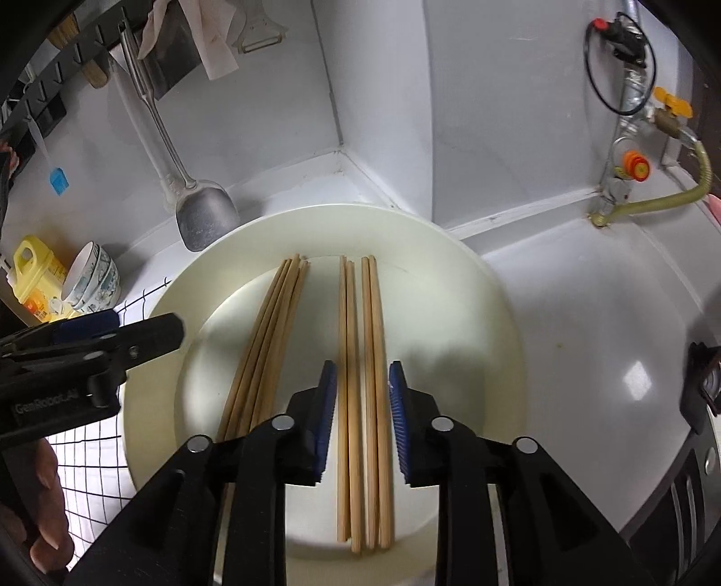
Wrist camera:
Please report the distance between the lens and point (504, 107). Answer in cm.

15.9

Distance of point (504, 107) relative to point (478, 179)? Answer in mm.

73

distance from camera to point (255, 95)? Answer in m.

0.286

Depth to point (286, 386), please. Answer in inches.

7.9

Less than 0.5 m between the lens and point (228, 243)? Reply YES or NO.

YES

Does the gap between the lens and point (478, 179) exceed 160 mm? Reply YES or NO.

YES

